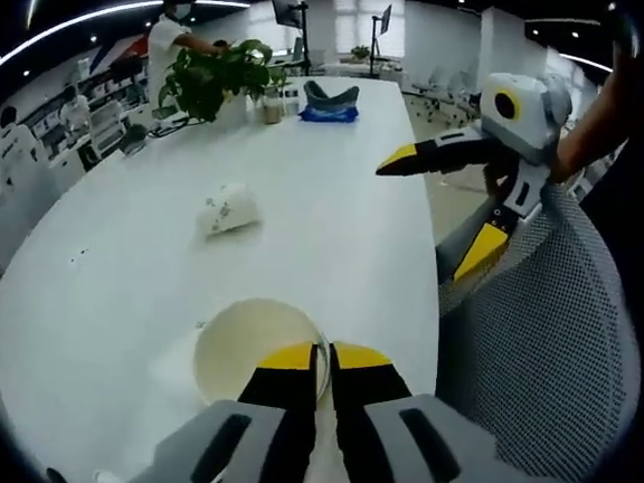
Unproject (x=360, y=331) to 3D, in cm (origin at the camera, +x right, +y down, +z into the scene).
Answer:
(3.9, 9.0, 22.3)

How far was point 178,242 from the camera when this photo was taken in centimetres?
31.0

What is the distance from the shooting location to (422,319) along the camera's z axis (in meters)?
0.228

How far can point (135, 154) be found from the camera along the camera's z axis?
61.4 centimetres

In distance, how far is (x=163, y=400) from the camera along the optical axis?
15.6cm

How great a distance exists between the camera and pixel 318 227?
32.8 cm

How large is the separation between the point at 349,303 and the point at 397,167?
151mm

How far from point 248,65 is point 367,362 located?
2.404ft

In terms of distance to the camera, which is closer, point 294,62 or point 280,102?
point 280,102

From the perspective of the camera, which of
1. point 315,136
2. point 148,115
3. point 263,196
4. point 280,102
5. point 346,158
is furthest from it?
point 148,115

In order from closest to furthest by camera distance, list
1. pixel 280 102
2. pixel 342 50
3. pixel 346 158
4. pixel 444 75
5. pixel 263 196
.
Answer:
1. pixel 263 196
2. pixel 346 158
3. pixel 280 102
4. pixel 444 75
5. pixel 342 50

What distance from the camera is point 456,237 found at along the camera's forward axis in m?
0.274

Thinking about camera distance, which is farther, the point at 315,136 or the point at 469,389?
the point at 315,136

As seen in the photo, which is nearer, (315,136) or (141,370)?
(141,370)

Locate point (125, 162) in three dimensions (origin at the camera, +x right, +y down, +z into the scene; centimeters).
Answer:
(-68.7, -26.7, 57.8)

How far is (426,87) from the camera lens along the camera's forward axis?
135.89 inches

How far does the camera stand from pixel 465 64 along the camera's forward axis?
2999mm

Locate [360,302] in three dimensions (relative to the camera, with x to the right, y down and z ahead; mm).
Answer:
(41, 66, 247)

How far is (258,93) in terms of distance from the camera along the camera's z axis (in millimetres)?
601

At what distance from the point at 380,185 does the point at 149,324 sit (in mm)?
415

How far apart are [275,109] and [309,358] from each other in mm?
729

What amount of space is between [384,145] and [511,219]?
44.8 cm

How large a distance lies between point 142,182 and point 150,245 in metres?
0.277
